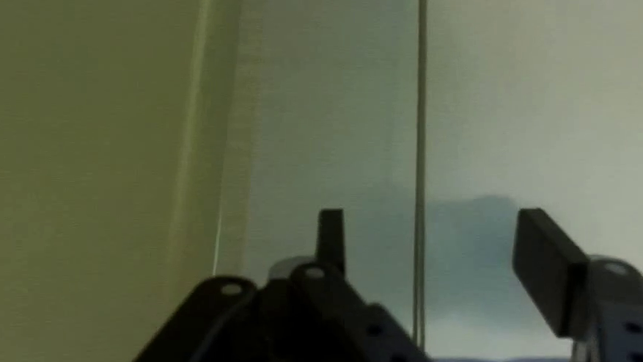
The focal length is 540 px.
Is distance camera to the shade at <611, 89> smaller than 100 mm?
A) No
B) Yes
A) No
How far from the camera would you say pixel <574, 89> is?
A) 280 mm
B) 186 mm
B) 186 mm
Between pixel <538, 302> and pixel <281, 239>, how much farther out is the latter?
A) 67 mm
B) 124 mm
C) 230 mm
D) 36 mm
D) 36 mm
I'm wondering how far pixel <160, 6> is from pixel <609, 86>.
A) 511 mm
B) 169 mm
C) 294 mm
B) 169 mm
